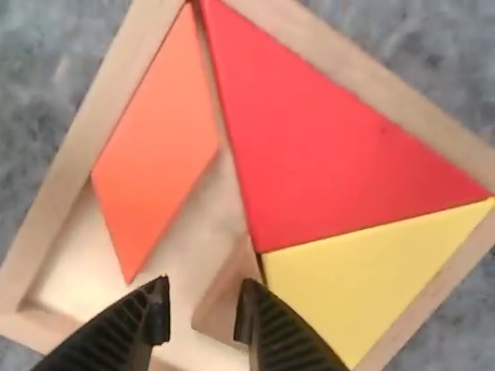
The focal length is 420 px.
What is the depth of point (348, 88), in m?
0.107
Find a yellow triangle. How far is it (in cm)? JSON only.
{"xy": [355, 280], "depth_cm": 12.6}
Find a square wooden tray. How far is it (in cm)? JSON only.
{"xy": [64, 216], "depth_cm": 11.9}
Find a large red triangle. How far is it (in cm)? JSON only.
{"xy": [317, 140], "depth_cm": 11.1}
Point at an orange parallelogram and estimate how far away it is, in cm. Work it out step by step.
Pixel: (152, 174)
Edge pixels: (119, 122), (204, 169)
Size in the image = √((204 - 119)² + (169 - 122)²) = 97 px
Physical size ≈ 2.5 cm
Depth = focal length × physical size / size in the image = 420 × 2.5 / 97 = 10.8 cm
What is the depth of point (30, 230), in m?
0.120
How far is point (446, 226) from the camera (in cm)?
12.2
